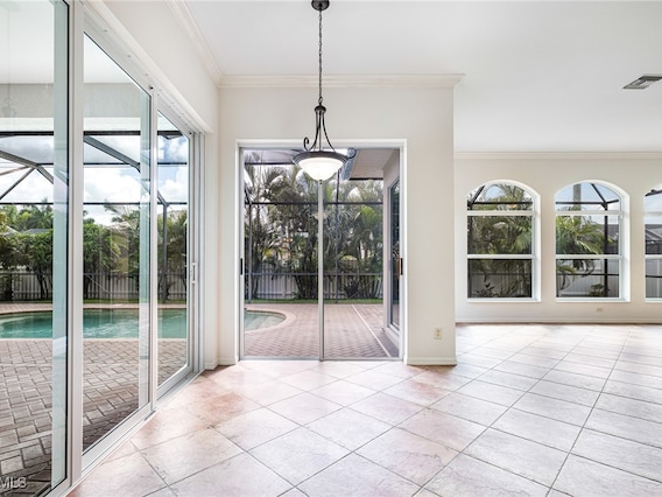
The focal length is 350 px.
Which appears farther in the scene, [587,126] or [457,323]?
[457,323]

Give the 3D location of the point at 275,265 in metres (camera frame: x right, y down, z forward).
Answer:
(-0.67, 0.20, 4.20)

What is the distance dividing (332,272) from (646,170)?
6527mm

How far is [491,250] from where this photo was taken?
6.81 meters

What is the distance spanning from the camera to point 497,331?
574 cm

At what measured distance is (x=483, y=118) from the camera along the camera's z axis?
4946 millimetres

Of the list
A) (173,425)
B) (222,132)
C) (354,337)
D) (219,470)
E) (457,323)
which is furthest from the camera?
(457,323)

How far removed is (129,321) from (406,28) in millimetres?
3165

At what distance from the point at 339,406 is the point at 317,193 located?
2.33 metres

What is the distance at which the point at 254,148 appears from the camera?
4.01 metres

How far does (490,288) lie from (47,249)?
6788mm

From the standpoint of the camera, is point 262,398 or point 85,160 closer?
point 85,160

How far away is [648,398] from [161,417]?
13.2 feet

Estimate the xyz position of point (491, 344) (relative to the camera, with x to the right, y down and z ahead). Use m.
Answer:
(2.18, 1.32, 4.92)

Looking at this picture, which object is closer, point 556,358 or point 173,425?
point 173,425

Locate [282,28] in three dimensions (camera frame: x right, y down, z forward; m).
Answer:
(-0.41, -1.83, 2.94)

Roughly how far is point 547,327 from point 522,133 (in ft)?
10.6

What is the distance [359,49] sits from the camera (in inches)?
129

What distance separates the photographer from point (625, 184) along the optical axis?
22.0ft

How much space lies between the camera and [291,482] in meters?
1.87

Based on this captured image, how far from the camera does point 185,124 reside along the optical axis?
11.1ft

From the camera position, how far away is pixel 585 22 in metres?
2.95

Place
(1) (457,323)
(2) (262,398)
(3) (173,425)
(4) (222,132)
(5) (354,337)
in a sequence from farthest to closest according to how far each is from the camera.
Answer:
(1) (457,323)
(5) (354,337)
(4) (222,132)
(2) (262,398)
(3) (173,425)
